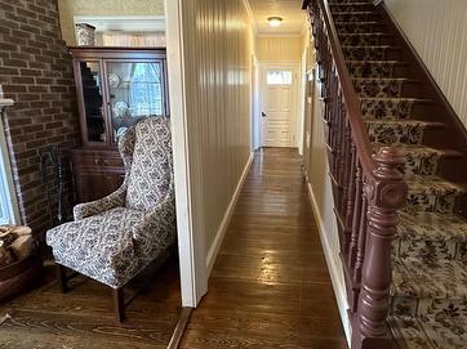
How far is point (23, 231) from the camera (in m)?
2.008
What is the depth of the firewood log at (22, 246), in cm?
190.1
